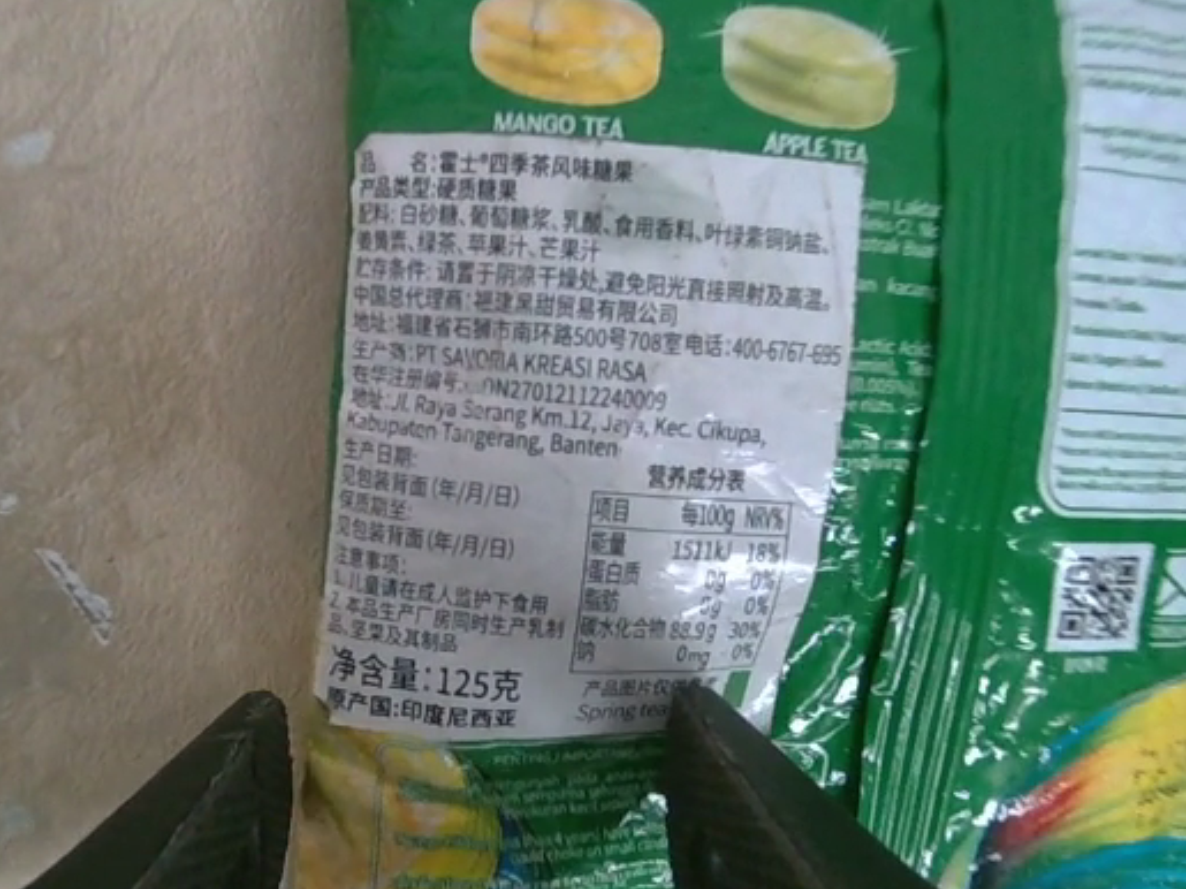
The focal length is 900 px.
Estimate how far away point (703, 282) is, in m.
0.082
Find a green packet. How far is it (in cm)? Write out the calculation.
Location: (639, 351)
Endpoints: (337, 416), (912, 446)
Size in pixels = sqrt((912 - 337)^2 + (446 - 416)^2) = 576 px
True size ≈ 5.6 cm
Depth = focal length * true size / size in pixels = 900 * 5.6 / 576 = 8.8 cm
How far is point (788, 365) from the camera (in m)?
0.084
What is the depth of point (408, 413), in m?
0.084
